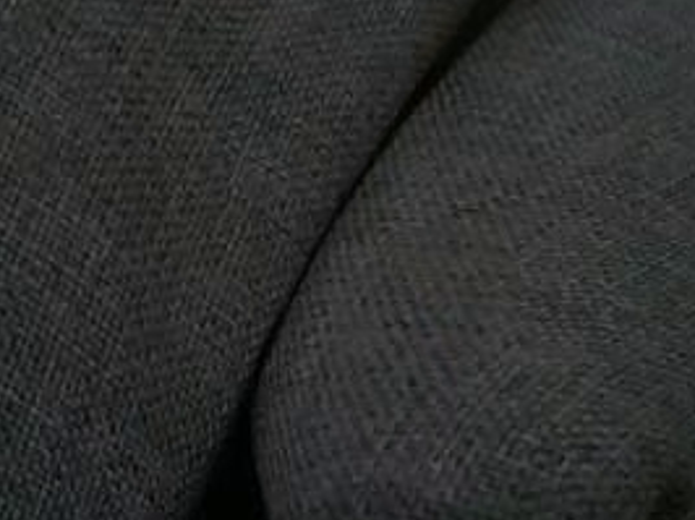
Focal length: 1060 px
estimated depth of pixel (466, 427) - 2.7in
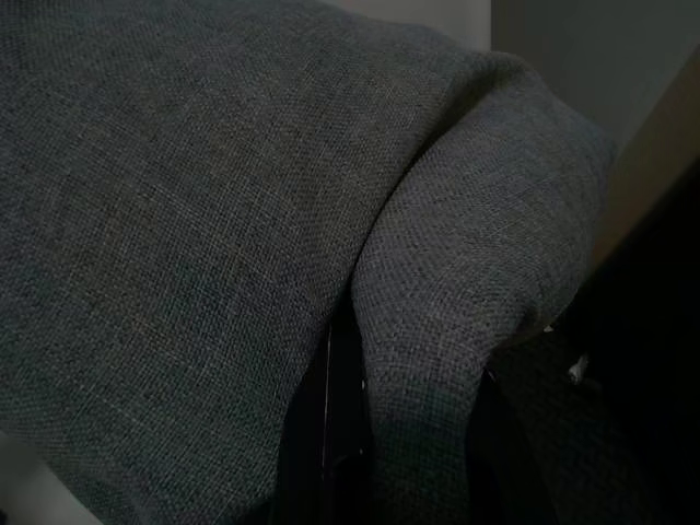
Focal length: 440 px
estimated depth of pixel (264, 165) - 3.5in
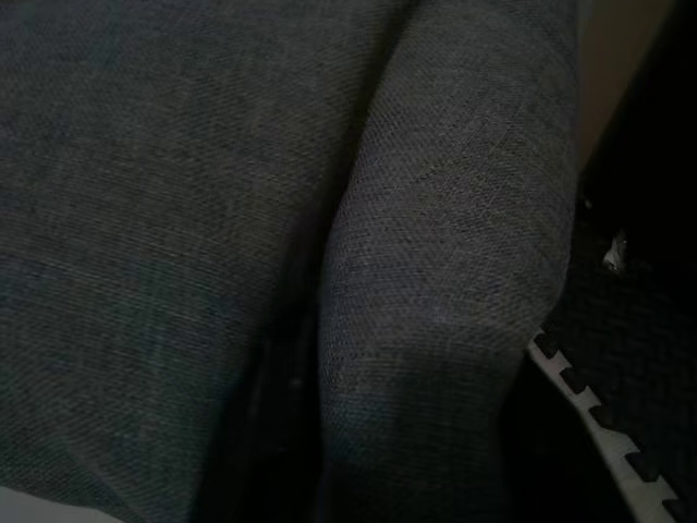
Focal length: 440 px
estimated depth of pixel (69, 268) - 2.8in
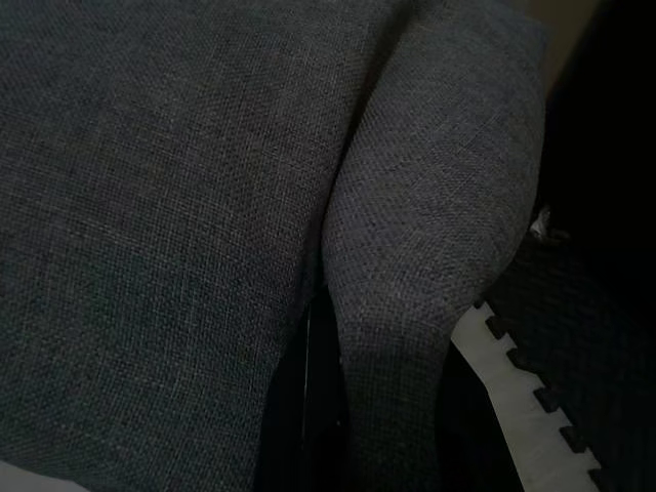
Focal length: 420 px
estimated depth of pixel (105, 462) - 3.0in
